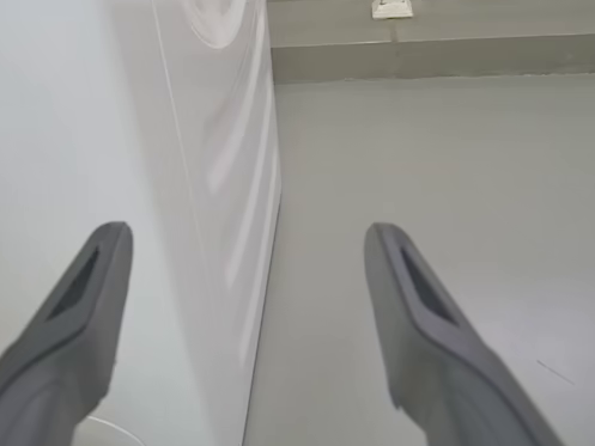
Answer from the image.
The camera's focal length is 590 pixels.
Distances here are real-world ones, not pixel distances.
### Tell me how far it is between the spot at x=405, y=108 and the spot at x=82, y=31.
~84.6 cm

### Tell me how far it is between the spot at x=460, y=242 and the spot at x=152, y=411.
~47.1 cm

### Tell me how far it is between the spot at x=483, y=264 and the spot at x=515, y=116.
~36.3 cm

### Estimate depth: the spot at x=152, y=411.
~41.3 cm

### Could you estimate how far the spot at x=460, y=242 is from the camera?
~75.8 cm

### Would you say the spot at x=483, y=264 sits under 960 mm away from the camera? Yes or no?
yes

